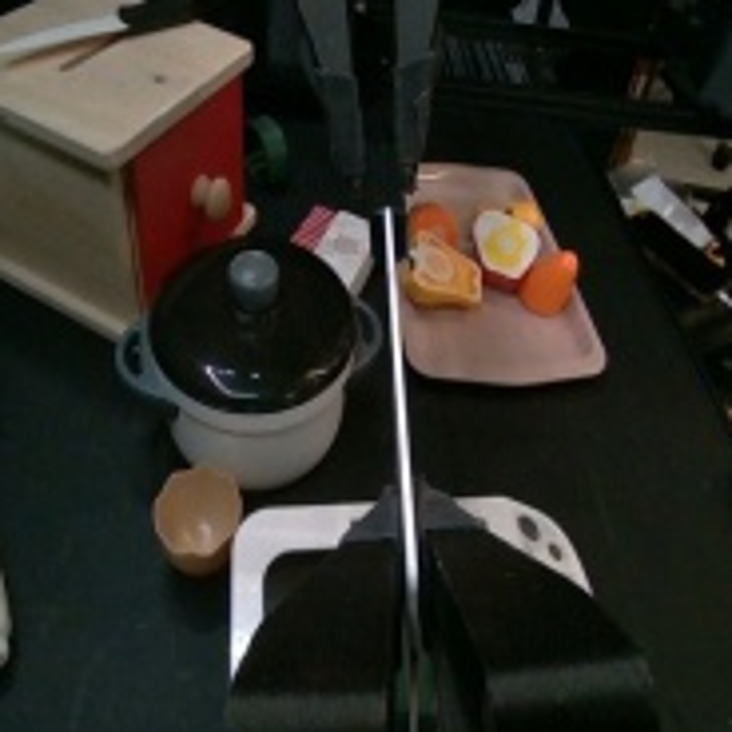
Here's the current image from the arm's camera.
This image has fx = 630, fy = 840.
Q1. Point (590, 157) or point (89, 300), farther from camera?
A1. Point (590, 157).

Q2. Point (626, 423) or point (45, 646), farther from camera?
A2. Point (626, 423).

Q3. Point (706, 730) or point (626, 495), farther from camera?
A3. Point (626, 495).

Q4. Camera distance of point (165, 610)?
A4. 292 mm.

